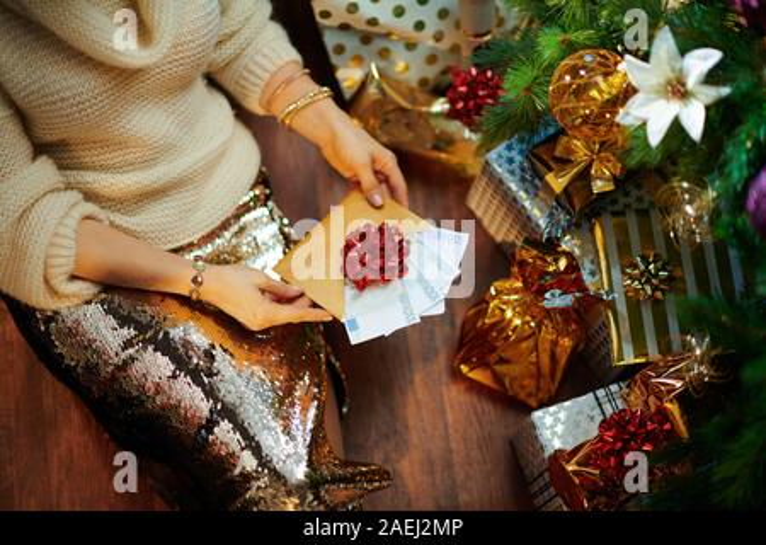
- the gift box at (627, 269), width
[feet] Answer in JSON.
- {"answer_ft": 0.7}
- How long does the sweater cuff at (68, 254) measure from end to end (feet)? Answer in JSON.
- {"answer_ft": 0.4}
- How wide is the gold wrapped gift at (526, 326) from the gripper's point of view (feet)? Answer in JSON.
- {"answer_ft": 0.5}
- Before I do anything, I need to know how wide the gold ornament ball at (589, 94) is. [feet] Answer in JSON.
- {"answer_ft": 0.3}
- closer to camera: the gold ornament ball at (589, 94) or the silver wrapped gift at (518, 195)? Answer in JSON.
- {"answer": "gold ornament ball"}
